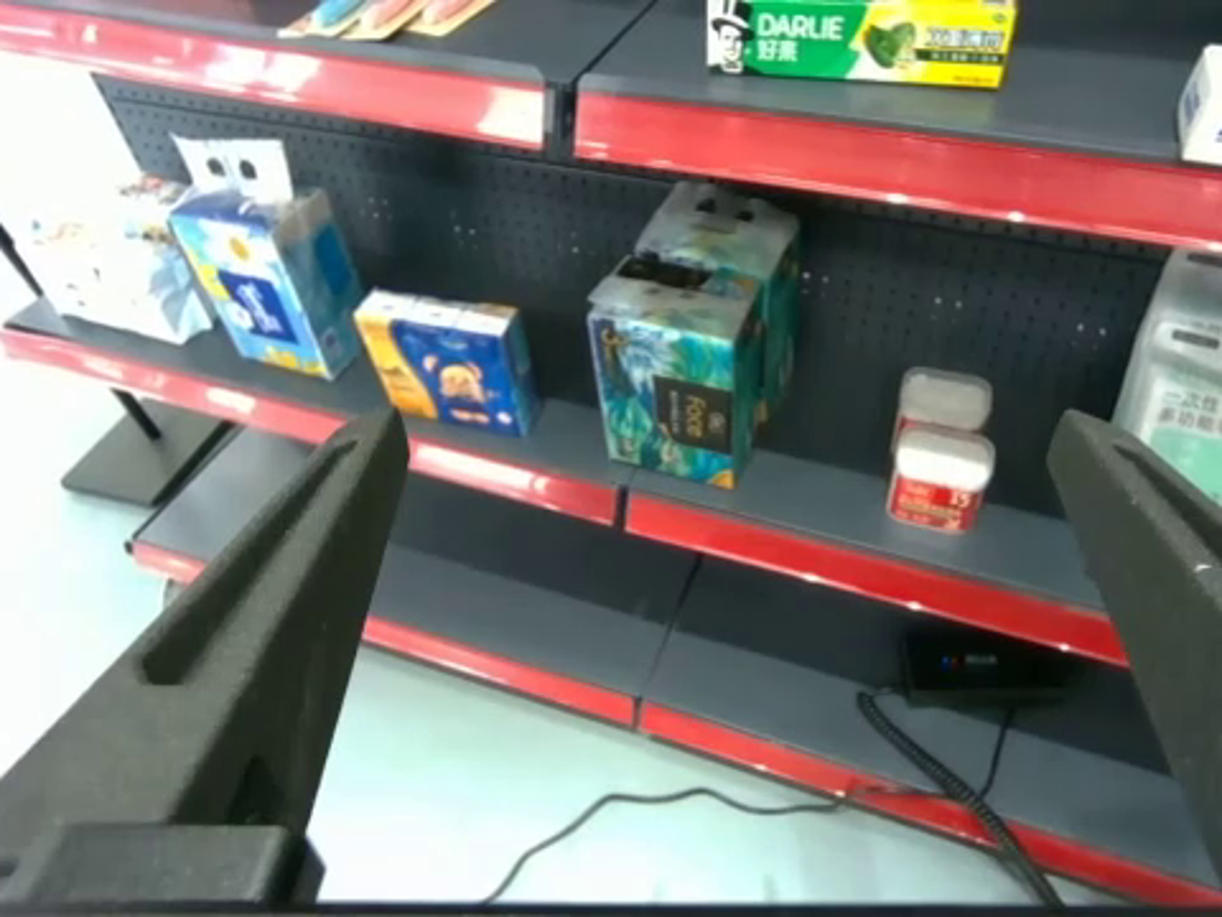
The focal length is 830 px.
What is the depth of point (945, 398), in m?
0.780
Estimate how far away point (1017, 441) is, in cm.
85.3
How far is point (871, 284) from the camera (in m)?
0.857
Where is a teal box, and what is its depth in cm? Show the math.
Position in the image: (268, 253)
Edges: (239, 195), (333, 376)
Size in the image = sqrt((333 - 239)^2 + (376 - 195)^2) = 204 px
Real size: about 19.8 cm
Depth = focal length * real size / size in the image = 830 * 19.8 / 204 = 80.6 cm
